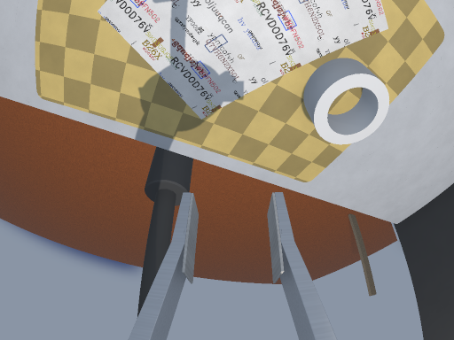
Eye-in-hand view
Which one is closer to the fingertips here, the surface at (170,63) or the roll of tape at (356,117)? surface at (170,63)
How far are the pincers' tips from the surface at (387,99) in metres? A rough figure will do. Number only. 0.26
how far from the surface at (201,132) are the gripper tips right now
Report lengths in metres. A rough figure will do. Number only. 0.23
